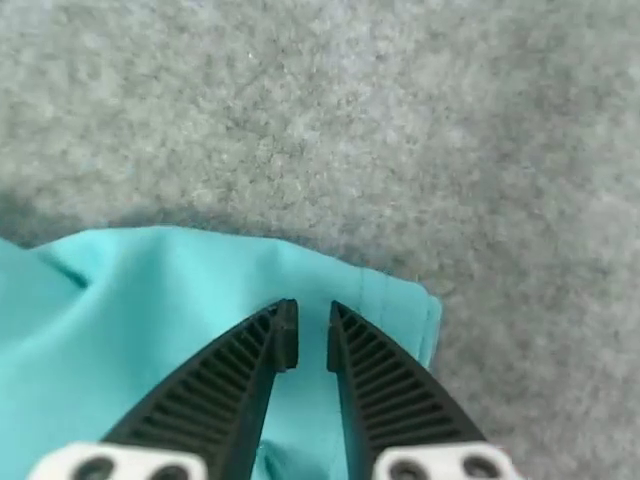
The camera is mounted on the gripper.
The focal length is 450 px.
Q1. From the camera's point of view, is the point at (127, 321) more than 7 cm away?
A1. Yes

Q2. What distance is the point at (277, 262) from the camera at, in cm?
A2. Approx. 12.6 cm

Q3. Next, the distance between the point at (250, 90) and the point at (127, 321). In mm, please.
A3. Approx. 72 mm

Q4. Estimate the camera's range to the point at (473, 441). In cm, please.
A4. Approx. 8.0 cm

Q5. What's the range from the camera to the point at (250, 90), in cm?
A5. Approx. 12.8 cm

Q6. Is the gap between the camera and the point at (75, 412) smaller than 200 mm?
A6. Yes

